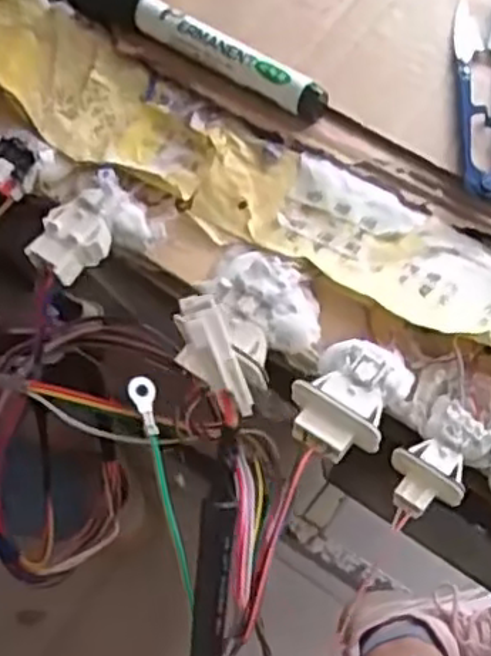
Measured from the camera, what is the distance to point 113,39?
428 mm

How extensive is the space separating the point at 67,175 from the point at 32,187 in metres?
0.016

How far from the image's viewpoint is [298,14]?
42.2 cm

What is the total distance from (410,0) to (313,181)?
122mm

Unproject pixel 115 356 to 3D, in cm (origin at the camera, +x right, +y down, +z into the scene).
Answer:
(-7.9, 2.1, 53.1)

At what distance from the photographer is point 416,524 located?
475 millimetres

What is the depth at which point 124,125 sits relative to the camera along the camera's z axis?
406 mm

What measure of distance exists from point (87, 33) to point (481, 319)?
24.0 centimetres

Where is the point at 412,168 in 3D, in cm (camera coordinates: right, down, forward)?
(7.7, -7.0, 37.2)

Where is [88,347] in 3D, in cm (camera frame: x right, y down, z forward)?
(-9.3, 1.6, 52.1)

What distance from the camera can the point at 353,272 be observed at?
0.351 m

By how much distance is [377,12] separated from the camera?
41.8 centimetres

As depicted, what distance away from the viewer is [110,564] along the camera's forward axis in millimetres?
1103

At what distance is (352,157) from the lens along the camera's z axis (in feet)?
1.245

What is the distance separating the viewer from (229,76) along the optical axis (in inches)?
15.69
